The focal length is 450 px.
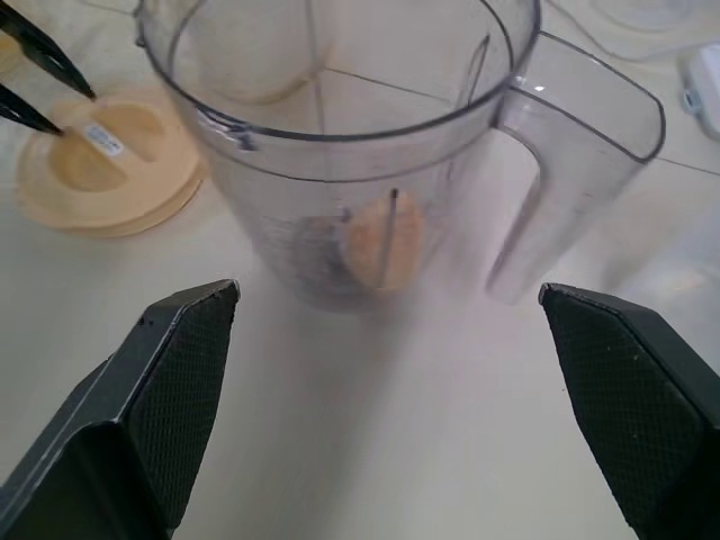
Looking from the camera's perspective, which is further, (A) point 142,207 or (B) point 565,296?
(A) point 142,207

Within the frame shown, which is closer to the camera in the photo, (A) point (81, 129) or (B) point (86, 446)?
(B) point (86, 446)

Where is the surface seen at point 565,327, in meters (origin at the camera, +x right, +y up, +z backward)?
(0.043, -0.012, -0.091)

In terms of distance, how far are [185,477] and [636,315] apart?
78mm

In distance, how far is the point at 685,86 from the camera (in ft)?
1.209

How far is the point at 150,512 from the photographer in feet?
0.203

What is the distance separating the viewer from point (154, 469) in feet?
0.200

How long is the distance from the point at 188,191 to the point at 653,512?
0.312m

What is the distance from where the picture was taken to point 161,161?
31.0 centimetres

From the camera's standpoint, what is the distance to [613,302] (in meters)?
0.080

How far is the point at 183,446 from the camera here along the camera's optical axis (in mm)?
69

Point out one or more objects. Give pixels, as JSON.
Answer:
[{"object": "orange segment", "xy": [383, 239]}]

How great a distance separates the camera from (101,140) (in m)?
0.314

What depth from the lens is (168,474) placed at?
64mm

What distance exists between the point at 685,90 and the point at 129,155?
442 mm

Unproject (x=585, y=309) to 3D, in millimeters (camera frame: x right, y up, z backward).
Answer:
(43, -8, -82)

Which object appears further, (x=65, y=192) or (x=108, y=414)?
(x=65, y=192)

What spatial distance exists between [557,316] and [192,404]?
7.4 centimetres
